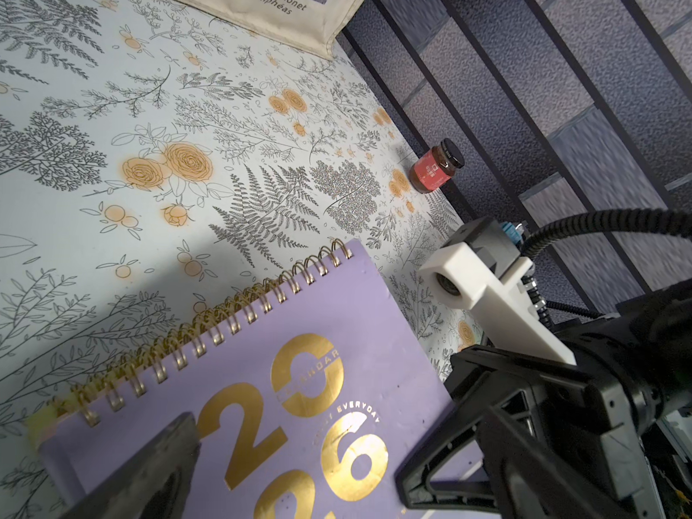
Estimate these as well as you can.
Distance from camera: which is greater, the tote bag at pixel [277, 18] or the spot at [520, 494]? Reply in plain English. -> Of the tote bag at pixel [277, 18] and the spot at [520, 494], the one sitting further away is the tote bag at pixel [277, 18].
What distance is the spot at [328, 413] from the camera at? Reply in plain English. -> Measured from the camera, the spot at [328, 413] is 15.0 centimeters away.
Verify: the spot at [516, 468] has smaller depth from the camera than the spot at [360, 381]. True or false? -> true
